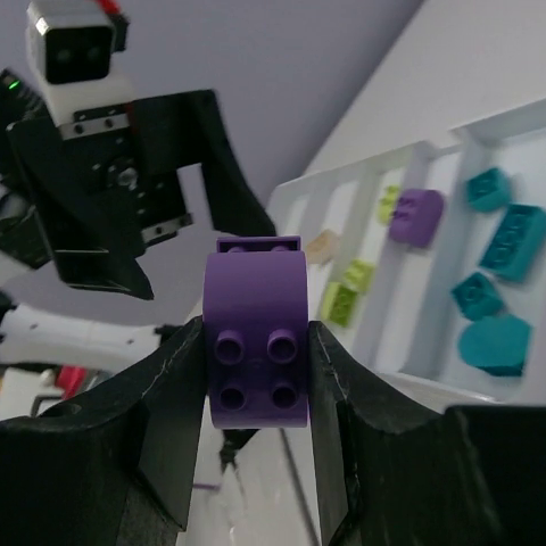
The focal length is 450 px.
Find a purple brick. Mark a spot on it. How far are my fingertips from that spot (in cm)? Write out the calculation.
Where the fingertips would meet: at (258, 326), depth: about 14.9 cm
Purple brick: at (255, 284), depth: about 13.7 cm
Ahead = object depth - fingertip depth = 13.7 - 14.9 = -1.2 cm
Right of the fingertips: about -0.1 cm
Down from the fingertips: about -1.4 cm
Straight-line distance = sqrt(ahead^2 + right^2 + down^2) = sqrt((-1.2)^2 + (-0.1)^2 + (-1.4)^2) = 1.8 cm
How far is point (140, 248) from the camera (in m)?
0.308
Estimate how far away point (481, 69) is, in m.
0.523
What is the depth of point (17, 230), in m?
0.375
